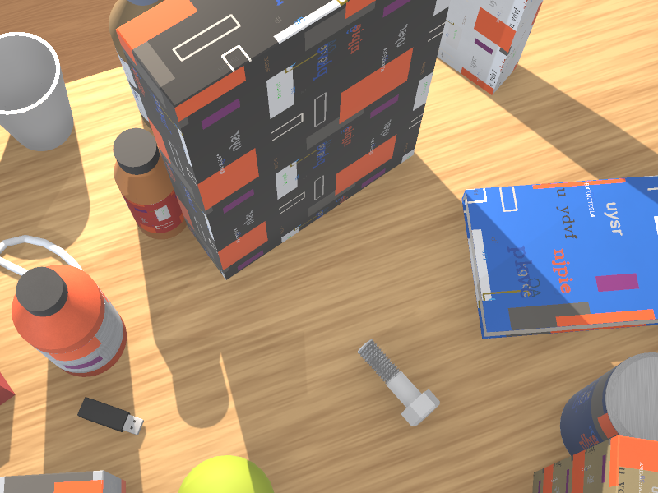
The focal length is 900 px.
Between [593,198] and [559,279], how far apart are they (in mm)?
77

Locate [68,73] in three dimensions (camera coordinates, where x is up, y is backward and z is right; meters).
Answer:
(0.327, -1.707, -0.492)

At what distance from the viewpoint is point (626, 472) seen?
481mm

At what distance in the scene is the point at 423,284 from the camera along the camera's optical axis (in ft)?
2.38

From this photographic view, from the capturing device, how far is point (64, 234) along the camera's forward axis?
73.3 cm

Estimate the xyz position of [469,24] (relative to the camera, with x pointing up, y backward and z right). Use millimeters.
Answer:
(178, -724, 112)

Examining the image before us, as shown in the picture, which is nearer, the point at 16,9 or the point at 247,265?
the point at 247,265

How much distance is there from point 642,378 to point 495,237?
0.18 metres

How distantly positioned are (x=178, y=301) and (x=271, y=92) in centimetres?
26.2

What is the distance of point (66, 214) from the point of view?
0.74 metres

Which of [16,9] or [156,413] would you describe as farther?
[16,9]

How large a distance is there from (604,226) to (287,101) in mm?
319

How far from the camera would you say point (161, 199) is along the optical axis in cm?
66.3

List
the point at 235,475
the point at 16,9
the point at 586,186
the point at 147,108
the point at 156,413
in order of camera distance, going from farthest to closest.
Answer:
the point at 16,9
the point at 586,186
the point at 156,413
the point at 235,475
the point at 147,108

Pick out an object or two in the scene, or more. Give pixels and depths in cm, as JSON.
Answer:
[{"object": "box", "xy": [279, 107], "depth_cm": 52.7}, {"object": "bolt", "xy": [400, 384], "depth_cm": 67.6}, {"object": "bottle", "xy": [146, 185], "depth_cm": 64.3}]

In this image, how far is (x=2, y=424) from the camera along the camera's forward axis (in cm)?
68.1

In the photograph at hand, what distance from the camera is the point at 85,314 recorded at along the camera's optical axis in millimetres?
607

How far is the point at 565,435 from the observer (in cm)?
67.0
